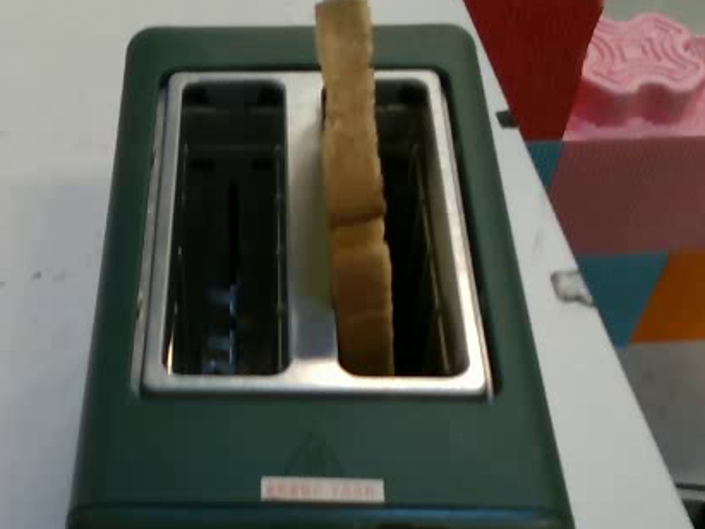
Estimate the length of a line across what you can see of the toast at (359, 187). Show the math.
Real size ≈ 1.6 cm
Endpoints: (324, 190), (384, 186)
Apparent size = sqrt((384 - 324)^2 + (190 - 186)^2) = 60 px
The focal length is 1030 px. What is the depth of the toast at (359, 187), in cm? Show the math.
Distance = focal length * real size / apparent size = 1030 * 1.6 / 60 = 27.5 cm
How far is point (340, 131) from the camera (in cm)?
27.3
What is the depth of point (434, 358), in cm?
32.1
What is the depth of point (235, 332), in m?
0.409
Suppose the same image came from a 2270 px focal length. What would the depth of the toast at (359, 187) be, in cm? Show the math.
Distance = focal length * real size / apparent size = 2270 * 1.6 / 60 = 60.5 cm
